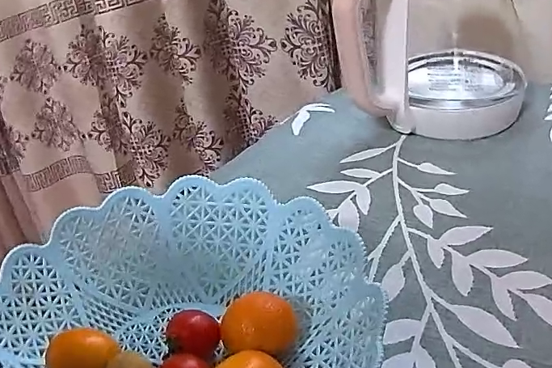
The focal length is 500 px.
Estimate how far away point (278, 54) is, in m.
0.68
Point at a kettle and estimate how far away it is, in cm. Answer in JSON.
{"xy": [448, 77], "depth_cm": 41.5}
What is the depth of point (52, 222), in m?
1.26
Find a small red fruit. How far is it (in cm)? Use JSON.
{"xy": [191, 332], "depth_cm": 25.3}
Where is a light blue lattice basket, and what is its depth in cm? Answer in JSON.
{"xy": [115, 266], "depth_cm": 30.9}
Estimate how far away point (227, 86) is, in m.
0.81
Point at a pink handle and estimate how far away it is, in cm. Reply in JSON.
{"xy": [357, 77], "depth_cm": 39.9}
